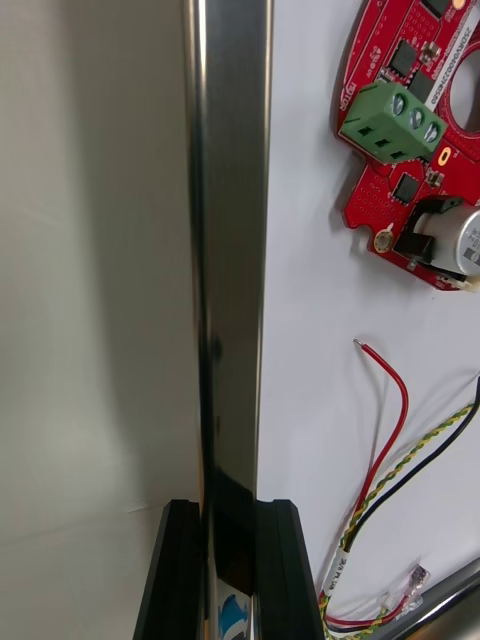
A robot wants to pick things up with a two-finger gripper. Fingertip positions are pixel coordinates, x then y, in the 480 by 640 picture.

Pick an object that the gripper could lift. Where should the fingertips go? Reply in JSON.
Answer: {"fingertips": [[321, 149], [436, 102]]}

